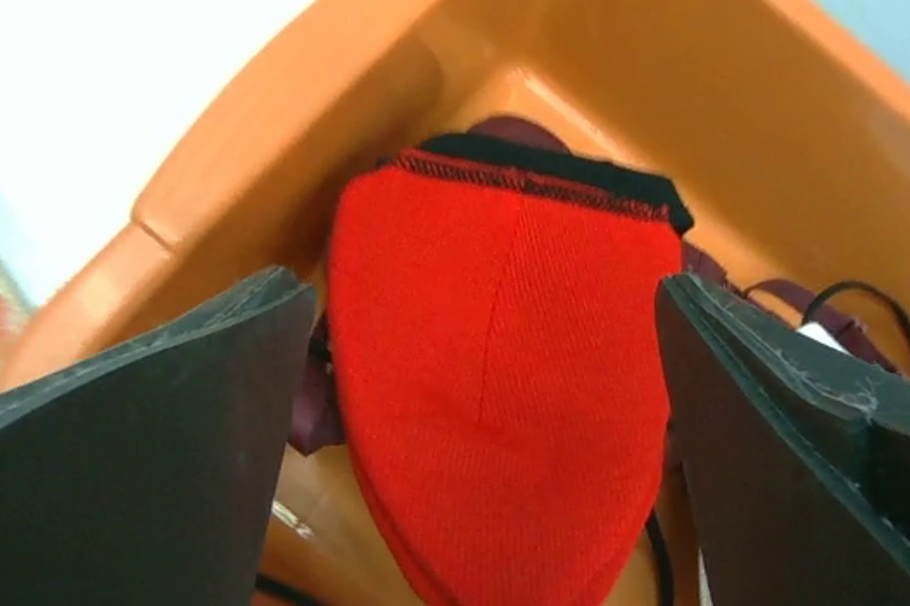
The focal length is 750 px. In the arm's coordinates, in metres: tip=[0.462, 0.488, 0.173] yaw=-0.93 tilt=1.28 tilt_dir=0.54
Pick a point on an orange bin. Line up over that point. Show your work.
Orange bin: at (805, 159)
Spot straight below the gripper: (407, 348)
Error right in the image ≈ 0.165 m
Error up in the image ≈ 0.088 m
Image right, in the arm's axes = (cos(yaw), sin(yaw)) = (cos(-0.93), sin(-0.93)) = (0.598, -0.802)
Image up, in the arm's axes = (-sin(yaw), cos(yaw)) = (0.802, 0.598)
Move = error right × image right + error up × image up = 0.165 × (0.598, -0.802) + 0.088 × (0.802, 0.598) = (0.169, -0.080) m
Target = tip + move = (0.462, 0.488) + (0.169, -0.080) = (0.631, 0.408) m
Distance to move = √(0.169² + (-0.080)²) = 0.187 m
Lined up before moving (within 0.02 m)? 0.187 ≥ 0.02, so no
